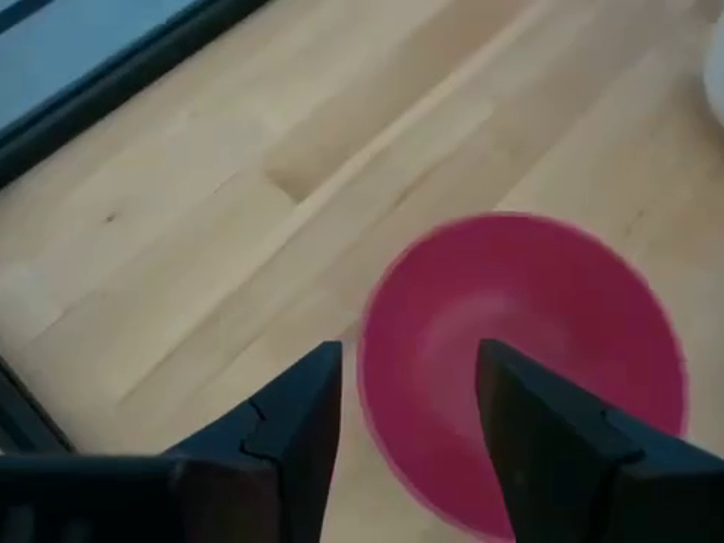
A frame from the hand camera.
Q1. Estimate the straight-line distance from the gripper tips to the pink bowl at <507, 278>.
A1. About 0.18 metres straight-line.

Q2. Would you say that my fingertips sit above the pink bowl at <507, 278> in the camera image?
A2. No.

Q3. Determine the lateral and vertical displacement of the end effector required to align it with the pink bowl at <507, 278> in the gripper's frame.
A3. Go 0.07 metres to the right and 0.04 metres down.

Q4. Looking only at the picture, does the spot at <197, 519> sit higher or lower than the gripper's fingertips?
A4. The spot at <197, 519> is lower in the picture.

